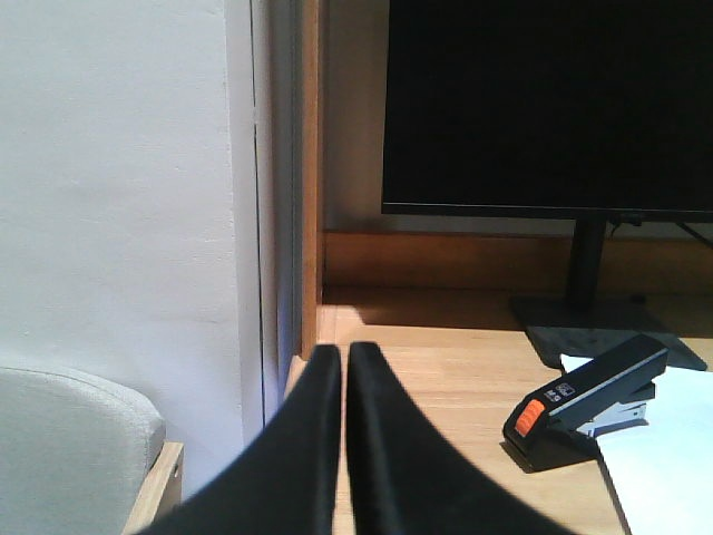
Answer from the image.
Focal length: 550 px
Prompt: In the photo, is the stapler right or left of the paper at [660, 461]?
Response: left

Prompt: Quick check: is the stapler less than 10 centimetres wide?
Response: yes

